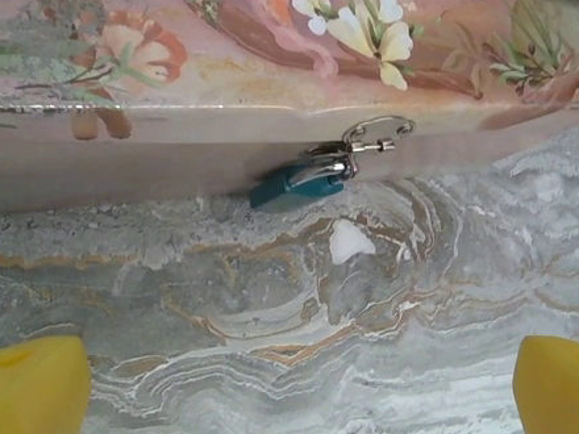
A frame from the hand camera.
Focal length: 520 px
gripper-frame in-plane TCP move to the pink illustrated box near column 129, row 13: Left: 3.8 cm; up: 5.4 cm
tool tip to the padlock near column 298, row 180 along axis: 8.0 cm
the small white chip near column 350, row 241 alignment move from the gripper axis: Right: 2.1 cm; down: 4.8 cm
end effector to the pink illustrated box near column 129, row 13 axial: 4.7 cm
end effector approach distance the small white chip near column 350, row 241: 11.4 cm
